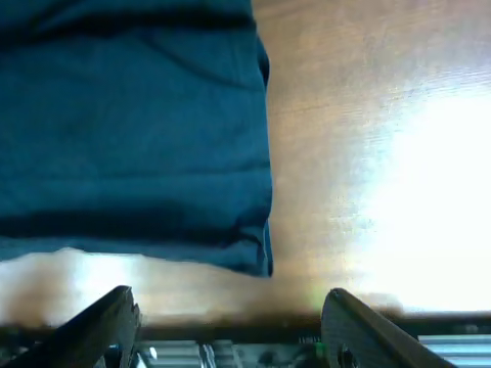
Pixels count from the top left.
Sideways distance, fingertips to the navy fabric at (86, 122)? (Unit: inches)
5.1 inches left
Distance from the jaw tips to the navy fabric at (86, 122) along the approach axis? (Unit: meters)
0.222 meters
